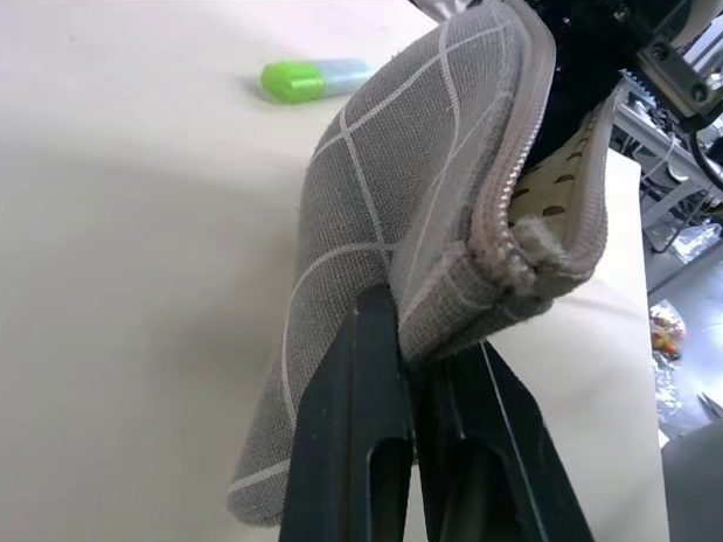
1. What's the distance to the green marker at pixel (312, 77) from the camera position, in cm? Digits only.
32
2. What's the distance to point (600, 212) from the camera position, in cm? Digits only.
7
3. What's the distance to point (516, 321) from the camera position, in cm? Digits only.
6
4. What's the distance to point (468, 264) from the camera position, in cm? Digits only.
6
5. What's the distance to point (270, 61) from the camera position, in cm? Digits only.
35
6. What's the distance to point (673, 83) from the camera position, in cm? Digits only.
14
